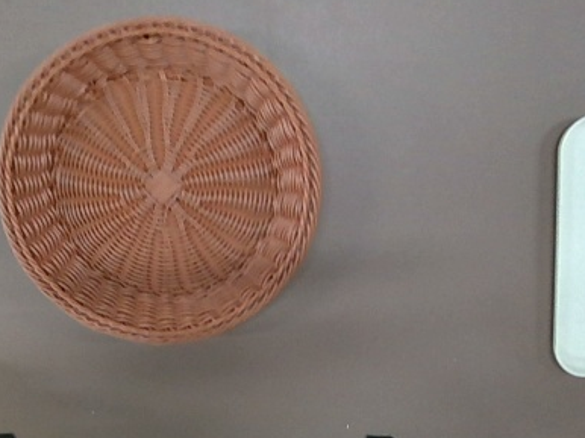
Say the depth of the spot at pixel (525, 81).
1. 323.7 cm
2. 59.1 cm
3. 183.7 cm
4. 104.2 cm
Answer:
2
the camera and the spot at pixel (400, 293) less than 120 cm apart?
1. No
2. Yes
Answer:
2
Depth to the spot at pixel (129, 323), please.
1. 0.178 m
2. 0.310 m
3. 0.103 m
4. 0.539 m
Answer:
4
